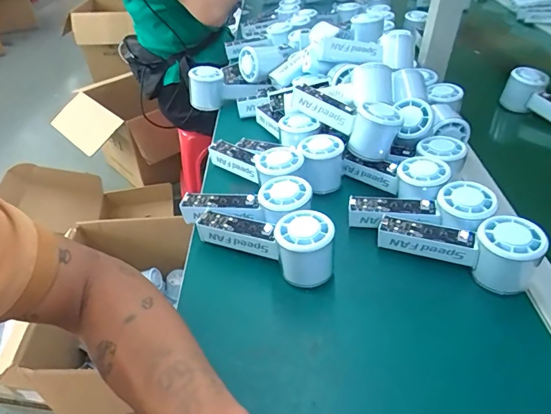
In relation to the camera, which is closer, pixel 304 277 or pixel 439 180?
pixel 304 277

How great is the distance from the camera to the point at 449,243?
0.40 meters

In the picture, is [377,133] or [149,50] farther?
[149,50]

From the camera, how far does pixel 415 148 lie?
50.8cm

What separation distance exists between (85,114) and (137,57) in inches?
21.51

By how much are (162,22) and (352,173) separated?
2.493 ft

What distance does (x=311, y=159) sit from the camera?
1.591 ft

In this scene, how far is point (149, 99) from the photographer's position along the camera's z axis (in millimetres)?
1255

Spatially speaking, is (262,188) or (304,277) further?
(262,188)

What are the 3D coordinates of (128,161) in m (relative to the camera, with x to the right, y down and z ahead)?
(-0.624, -0.192, 1.687)

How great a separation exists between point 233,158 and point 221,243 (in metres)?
0.14

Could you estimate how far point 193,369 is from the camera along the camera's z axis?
0.903 ft

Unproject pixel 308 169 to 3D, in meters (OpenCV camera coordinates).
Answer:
(0.040, -0.046, 0.489)

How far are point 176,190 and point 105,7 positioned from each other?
1.40 m

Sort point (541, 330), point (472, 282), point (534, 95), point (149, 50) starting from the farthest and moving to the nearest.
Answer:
point (149, 50)
point (534, 95)
point (472, 282)
point (541, 330)

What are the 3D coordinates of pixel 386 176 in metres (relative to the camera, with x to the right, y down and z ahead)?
(0.137, -0.037, 0.489)

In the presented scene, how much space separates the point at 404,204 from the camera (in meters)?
0.45

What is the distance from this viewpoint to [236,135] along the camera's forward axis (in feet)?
2.29

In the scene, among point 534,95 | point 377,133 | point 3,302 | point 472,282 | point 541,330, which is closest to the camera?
point 3,302

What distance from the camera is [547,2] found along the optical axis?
1.04 meters

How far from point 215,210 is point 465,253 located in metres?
0.27

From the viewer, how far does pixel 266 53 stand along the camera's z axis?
0.71 m

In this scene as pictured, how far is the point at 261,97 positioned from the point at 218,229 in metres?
0.31
